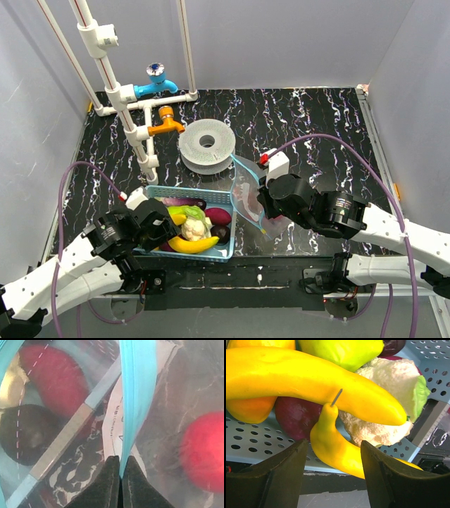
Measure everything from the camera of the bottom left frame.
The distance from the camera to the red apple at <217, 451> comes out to 33.7 cm.
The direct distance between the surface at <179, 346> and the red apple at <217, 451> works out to 12.2 cm.
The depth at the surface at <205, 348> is 34.8 cm.
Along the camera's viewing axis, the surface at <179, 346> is 35.4 cm out.
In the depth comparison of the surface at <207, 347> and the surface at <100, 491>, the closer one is the surface at <100, 491>.
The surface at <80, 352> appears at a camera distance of 33.3 cm.
